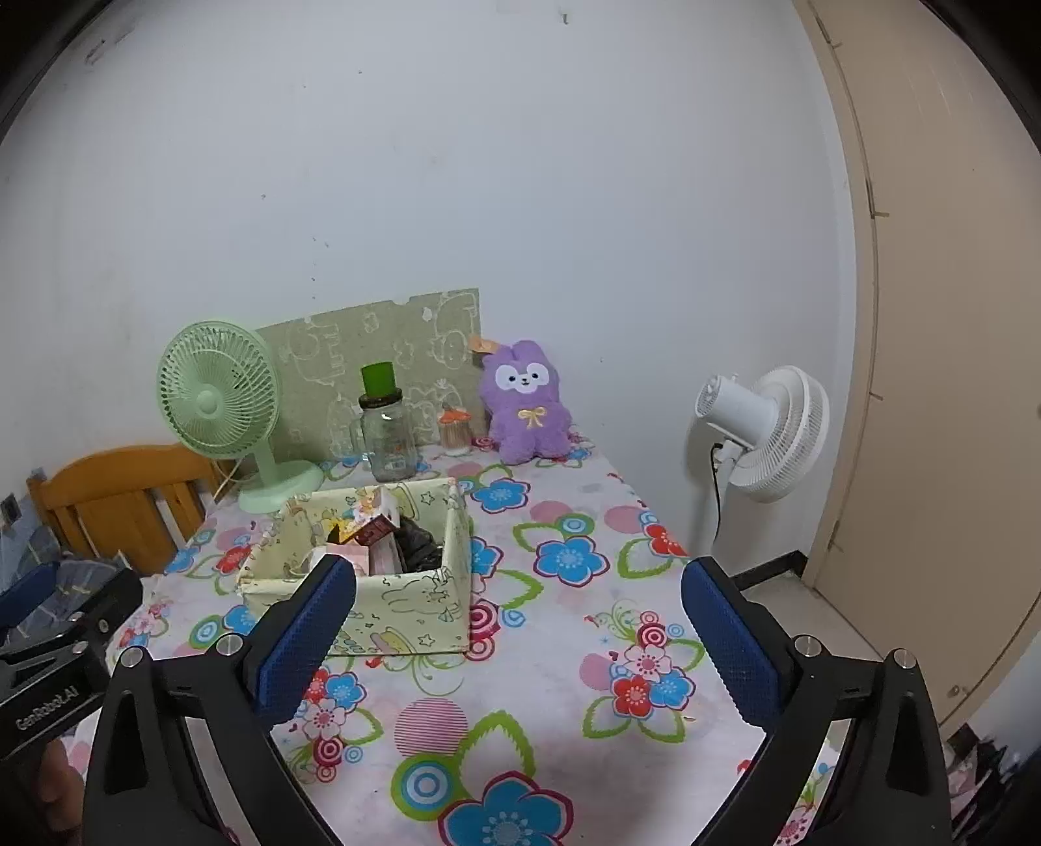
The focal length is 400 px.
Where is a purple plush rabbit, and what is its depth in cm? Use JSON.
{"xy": [529, 403], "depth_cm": 64.0}
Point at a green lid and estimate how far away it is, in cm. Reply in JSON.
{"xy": [378, 380], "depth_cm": 57.6}
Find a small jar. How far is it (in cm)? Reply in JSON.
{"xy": [454, 425], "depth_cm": 66.6}
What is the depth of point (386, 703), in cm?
26.1
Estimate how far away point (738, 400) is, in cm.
66.1
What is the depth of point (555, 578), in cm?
39.4
